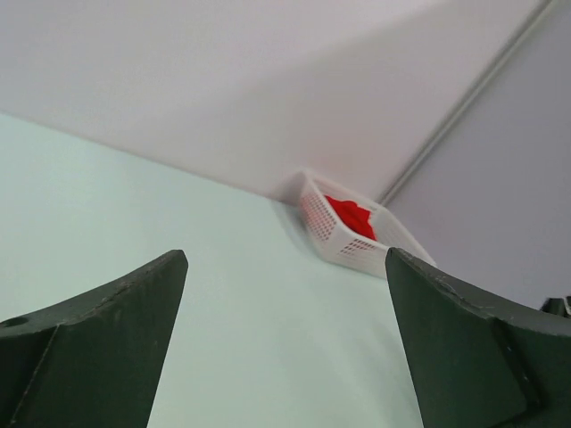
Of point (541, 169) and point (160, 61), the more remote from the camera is point (541, 169).
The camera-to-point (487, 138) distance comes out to 89.9 centimeters.
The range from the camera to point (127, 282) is 10.6 centimeters.
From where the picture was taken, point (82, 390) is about 7.7 centimeters away.
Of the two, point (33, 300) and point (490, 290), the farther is point (490, 290).
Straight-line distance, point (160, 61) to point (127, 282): 57.2 centimeters.
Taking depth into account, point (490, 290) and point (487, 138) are 38.7 centimeters apart.
